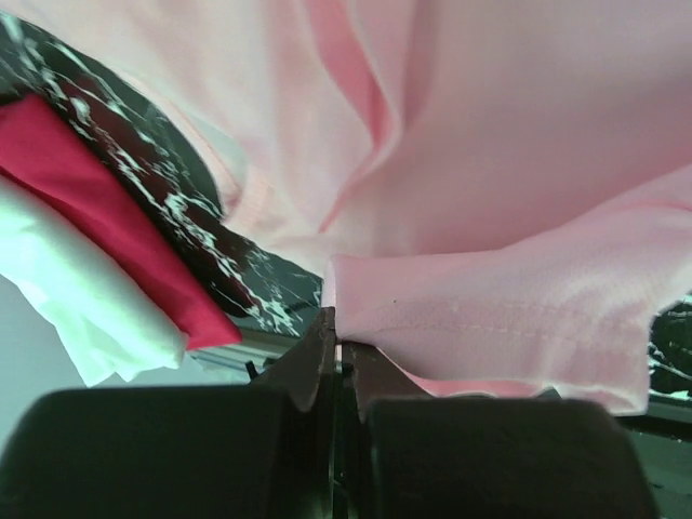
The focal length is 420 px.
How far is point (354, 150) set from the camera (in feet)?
0.59

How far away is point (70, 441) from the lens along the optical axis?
31 mm

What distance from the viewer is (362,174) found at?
189 mm

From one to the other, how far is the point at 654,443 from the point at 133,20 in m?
0.34

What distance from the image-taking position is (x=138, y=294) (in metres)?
0.33

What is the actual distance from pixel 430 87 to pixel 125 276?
0.28m

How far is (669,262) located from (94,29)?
0.23m

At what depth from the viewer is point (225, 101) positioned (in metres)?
0.18

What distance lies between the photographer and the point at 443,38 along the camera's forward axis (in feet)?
0.43

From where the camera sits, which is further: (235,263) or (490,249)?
(235,263)

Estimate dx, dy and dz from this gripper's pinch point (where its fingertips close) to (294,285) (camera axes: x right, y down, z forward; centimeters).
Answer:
(-3.6, -0.3, 15.3)

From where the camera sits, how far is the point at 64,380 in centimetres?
48.7

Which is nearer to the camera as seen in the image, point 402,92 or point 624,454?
point 624,454

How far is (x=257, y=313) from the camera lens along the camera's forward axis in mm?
372

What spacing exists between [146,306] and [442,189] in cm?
25.9

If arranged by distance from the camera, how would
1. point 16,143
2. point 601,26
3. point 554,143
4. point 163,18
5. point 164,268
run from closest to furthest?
point 601,26
point 554,143
point 163,18
point 16,143
point 164,268

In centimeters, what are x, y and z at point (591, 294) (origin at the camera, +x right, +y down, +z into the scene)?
(7.4, 0.9, 12.7)

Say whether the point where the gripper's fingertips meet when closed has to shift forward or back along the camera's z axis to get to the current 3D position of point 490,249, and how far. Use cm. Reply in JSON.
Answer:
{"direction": "forward", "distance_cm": 3.9}

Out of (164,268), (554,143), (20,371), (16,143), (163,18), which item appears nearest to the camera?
(554,143)

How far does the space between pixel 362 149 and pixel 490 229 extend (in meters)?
0.06

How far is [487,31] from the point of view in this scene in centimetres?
12.4

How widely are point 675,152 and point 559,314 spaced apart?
0.06 meters

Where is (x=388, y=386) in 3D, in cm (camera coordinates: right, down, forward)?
(0.8, 2.5, 8.5)

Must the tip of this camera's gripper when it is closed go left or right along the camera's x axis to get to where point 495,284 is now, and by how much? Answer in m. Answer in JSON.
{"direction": "right", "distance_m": 0.047}

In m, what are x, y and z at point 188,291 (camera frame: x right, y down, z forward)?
(-0.133, 0.023, 0.351)

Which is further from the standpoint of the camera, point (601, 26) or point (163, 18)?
point (163, 18)

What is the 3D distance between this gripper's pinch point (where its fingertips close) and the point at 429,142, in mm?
75
